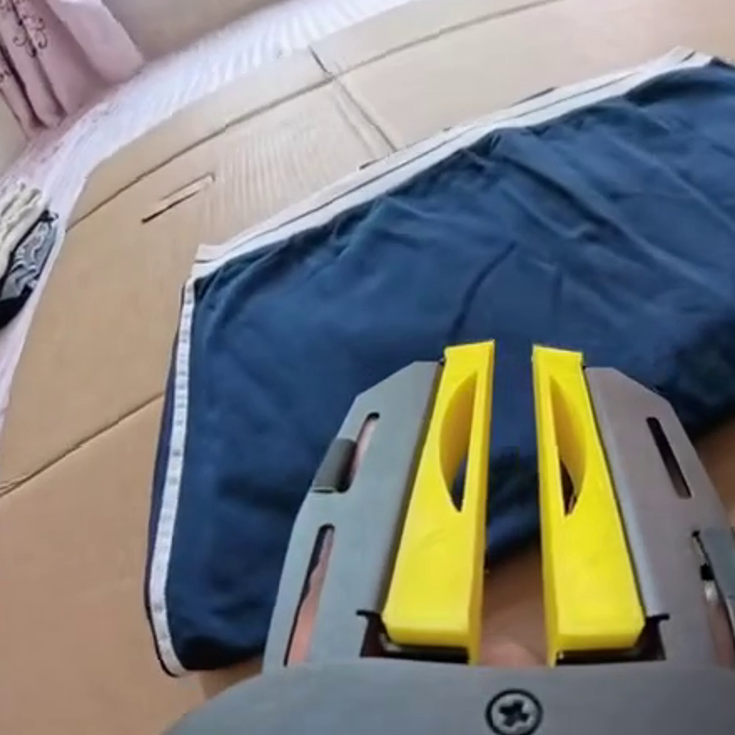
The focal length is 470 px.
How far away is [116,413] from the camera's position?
1.744ft

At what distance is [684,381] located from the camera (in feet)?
0.841

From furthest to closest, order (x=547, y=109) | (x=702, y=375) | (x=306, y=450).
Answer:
(x=547, y=109) > (x=306, y=450) > (x=702, y=375)

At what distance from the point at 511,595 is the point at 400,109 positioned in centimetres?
72.7

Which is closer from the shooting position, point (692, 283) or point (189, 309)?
point (692, 283)

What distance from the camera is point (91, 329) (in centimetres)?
67.6

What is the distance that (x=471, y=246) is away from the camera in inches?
16.54

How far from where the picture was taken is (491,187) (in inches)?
17.87

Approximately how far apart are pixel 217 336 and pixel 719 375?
451 millimetres

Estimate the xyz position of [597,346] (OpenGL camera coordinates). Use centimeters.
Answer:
(16.0, 1.4, -30.1)

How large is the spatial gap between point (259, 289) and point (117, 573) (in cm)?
31.7

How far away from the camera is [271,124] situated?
88.1cm

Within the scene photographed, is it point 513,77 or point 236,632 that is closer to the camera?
point 236,632

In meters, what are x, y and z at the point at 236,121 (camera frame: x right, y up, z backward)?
(-0.323, 0.542, -0.982)

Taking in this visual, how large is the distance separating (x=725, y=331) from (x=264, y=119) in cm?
95.1

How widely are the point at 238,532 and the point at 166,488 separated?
0.088 meters

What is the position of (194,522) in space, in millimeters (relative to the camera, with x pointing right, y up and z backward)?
(-140, -119, -357)

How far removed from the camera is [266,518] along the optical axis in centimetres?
34.1

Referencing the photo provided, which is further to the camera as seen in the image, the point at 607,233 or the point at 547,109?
the point at 547,109

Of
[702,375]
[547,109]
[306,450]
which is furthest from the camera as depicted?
[547,109]

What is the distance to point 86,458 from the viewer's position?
508 millimetres

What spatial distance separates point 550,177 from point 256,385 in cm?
34.3

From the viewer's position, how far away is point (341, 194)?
0.551 metres
